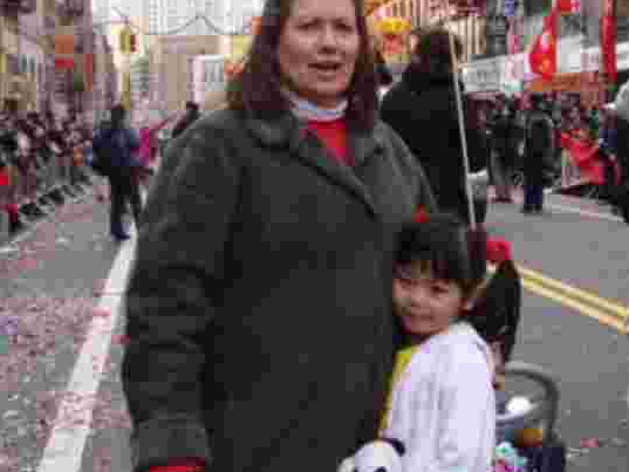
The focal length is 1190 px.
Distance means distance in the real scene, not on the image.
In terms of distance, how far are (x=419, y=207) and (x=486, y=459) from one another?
62 centimetres

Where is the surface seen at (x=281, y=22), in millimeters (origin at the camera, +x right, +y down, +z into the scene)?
(-66, -433, 2432)

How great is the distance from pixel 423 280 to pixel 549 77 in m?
29.2

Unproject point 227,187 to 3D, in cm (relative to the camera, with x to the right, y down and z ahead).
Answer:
(-16, -9, 229)

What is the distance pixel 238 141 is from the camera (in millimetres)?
2328

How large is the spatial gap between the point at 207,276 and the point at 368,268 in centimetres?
32

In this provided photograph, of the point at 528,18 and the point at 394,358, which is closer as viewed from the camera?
the point at 394,358

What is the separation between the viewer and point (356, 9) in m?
2.48

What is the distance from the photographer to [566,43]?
135 feet

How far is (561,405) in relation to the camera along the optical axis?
6.33 m

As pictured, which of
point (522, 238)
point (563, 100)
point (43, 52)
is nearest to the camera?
point (522, 238)

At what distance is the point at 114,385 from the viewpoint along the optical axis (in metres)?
7.41

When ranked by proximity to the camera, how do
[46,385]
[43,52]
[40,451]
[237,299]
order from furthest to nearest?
[43,52], [46,385], [40,451], [237,299]

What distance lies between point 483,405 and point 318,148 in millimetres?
611

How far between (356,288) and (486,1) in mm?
49587

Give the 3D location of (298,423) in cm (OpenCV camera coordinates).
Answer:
(-3, 36, 232)

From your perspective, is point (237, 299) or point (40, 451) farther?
point (40, 451)

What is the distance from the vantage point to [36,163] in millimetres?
23733

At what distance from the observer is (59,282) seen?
12.6 m

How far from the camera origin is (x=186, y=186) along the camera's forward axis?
230 cm

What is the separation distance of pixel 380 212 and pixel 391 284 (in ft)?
0.50

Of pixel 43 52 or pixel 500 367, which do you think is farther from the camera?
pixel 43 52

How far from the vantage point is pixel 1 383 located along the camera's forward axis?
25.0 ft
